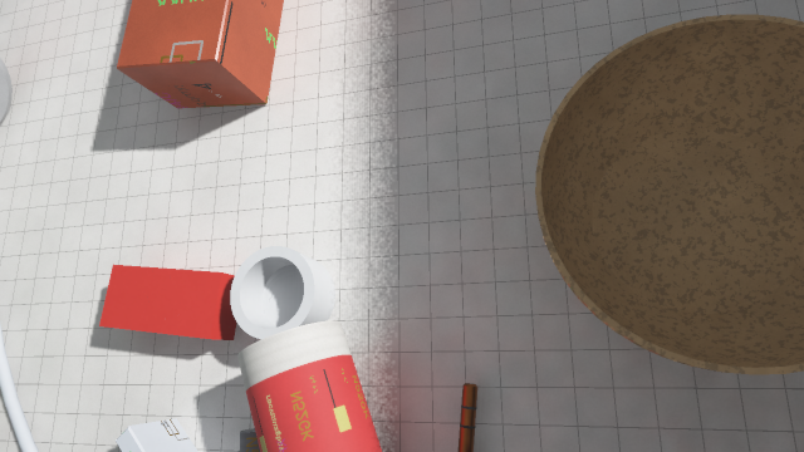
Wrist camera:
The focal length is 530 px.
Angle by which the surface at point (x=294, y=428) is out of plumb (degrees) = 83
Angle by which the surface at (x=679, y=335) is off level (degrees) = 56
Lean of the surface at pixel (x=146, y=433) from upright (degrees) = 0
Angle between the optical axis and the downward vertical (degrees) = 21
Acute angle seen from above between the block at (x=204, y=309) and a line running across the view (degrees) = 6
